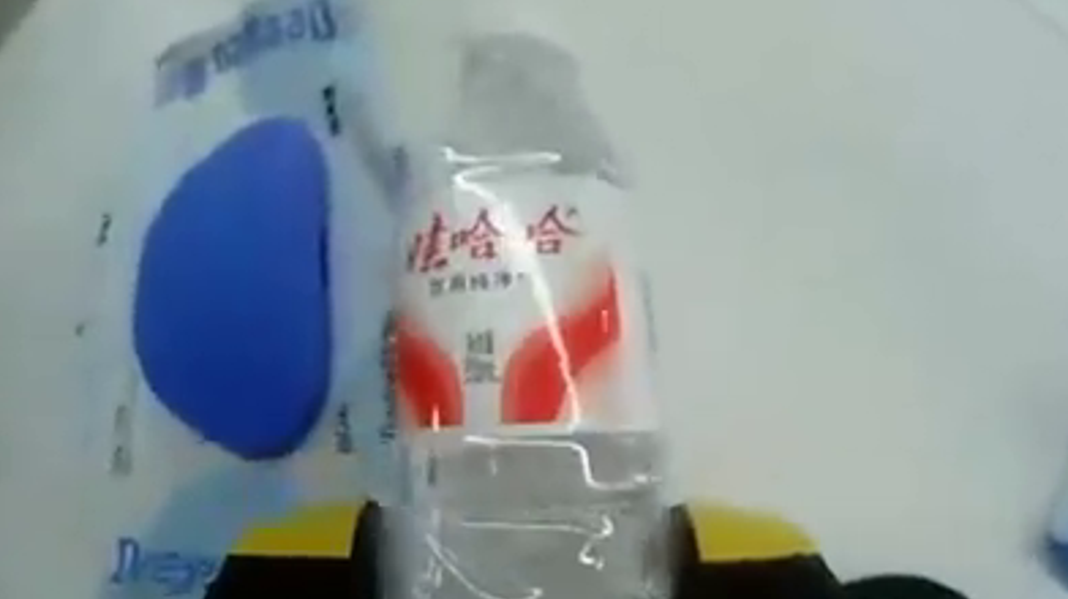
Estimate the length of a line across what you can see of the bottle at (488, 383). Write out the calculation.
Real size ≈ 4.5 cm
Edge pixels: (399, 383), (652, 383)
Size in the image = 652 - 399 = 253 px
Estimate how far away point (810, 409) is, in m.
0.13
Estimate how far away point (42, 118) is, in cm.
23.7
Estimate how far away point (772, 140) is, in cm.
16.4
